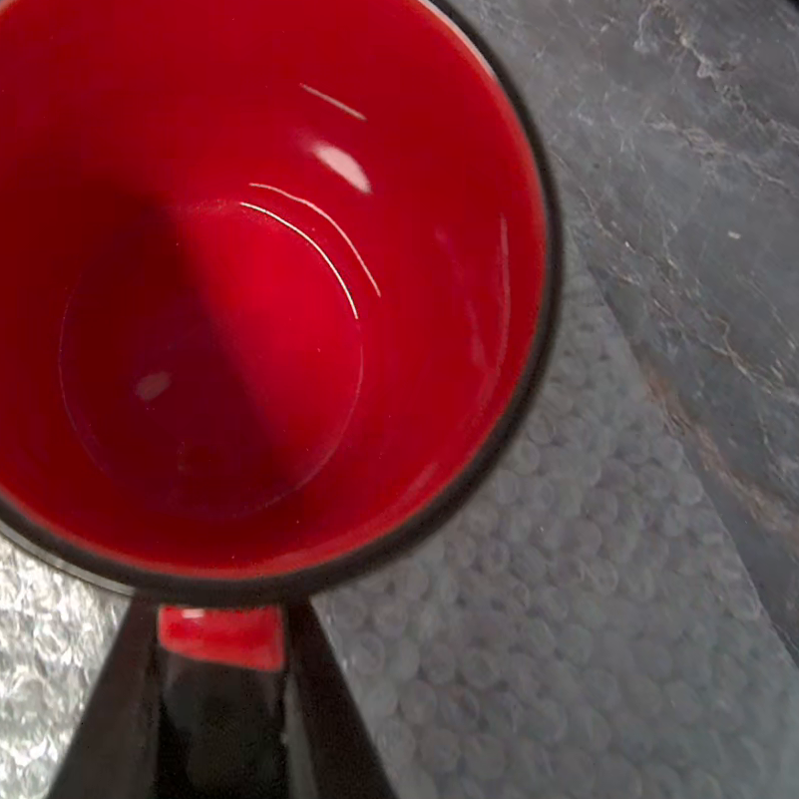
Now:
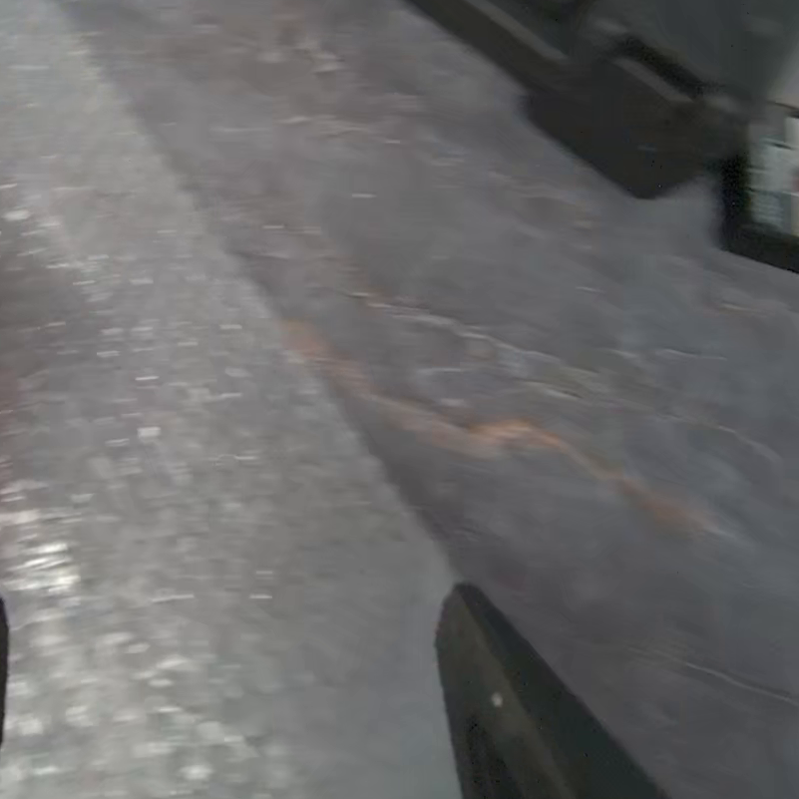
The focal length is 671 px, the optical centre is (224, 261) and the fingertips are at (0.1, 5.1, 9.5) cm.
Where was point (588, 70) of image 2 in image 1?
out of view
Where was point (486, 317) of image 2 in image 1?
out of view
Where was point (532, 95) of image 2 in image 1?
out of view
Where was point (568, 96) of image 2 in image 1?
out of view
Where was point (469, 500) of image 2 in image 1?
out of view
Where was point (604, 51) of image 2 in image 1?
out of view
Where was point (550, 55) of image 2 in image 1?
out of view
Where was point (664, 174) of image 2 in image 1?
out of view
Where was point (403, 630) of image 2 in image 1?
[750, 767]
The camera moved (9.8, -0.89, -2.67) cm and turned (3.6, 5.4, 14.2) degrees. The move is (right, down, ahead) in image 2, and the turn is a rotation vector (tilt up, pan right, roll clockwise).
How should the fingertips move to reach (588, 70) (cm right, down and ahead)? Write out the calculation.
Same point in image 1: out of view, so can't triangulate
Depth by eye: about 26.4 cm
Right of the camera: about 14.3 cm
Down from the camera: about -7.0 cm
From the fingertips = (right, down, depth) - fingertips = (14.3, -7.0, 26.4) - (0.1, 5.1, 9.5) = (14.2, -12.1, 16.9) cm
If I closed now, would that point be between the fingertips? no
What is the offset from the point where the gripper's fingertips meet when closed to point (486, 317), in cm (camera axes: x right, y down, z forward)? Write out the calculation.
Same point in image 1: out of view, so can't triangulate
Depth by eye: about 27.0 cm
Right of the camera: about 10.5 cm
Down from the camera: about 2.1 cm
From the fingertips = (right, down, depth) - fingertips = (10.5, 2.1, 27.0) - (0.1, 5.1, 9.5) = (10.4, -3.0, 17.5) cm
If I closed now, would that point be between the fingertips? no
